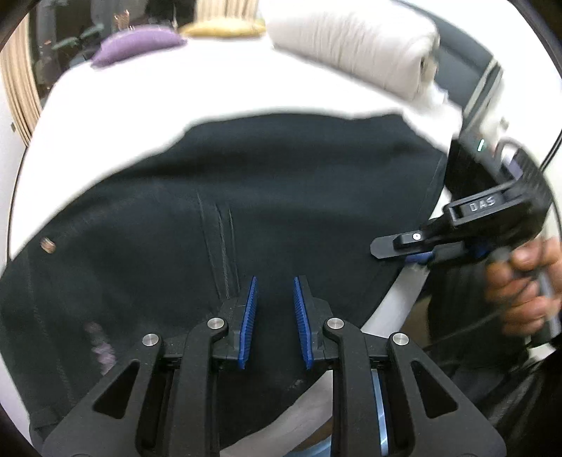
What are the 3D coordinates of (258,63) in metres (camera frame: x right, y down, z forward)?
(-0.053, -0.487, 0.500)

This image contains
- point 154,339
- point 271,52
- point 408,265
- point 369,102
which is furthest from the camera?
point 271,52

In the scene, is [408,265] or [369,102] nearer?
[408,265]

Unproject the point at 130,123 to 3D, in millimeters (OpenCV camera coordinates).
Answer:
(-232, -169, 257)

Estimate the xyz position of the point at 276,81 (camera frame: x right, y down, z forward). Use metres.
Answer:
(0.000, -0.341, 0.416)

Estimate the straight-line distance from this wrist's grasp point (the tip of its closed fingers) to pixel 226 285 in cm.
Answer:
3.8

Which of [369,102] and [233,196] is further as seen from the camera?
[369,102]

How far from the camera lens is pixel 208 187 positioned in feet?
0.597

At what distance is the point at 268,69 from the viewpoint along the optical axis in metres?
0.475

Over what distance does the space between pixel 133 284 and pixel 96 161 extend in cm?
20.2

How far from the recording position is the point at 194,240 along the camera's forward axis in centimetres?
15.7

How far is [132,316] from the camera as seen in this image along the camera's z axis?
0.119m

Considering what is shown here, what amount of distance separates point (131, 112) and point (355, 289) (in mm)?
419

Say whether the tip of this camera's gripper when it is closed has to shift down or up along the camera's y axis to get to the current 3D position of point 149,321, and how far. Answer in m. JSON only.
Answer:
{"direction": "down", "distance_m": 0.028}

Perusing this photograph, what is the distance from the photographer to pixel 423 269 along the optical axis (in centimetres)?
19.4

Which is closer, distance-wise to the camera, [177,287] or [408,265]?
[177,287]

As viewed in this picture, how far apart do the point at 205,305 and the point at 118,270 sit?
0.075 metres

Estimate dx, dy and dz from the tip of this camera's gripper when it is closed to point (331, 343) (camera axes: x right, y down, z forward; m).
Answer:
(0.020, 0.007, -0.060)

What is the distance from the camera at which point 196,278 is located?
14.5cm

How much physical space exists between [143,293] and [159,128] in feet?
0.775

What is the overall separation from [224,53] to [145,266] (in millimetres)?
772

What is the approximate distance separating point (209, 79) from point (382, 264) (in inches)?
18.95

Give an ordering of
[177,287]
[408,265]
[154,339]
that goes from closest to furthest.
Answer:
[154,339] < [177,287] < [408,265]

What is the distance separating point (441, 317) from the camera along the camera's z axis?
214 mm

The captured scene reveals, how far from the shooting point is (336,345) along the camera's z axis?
70 millimetres

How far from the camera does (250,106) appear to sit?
0.316 m

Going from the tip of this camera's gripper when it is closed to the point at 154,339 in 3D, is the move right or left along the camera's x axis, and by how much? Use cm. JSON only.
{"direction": "left", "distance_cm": 4.5}
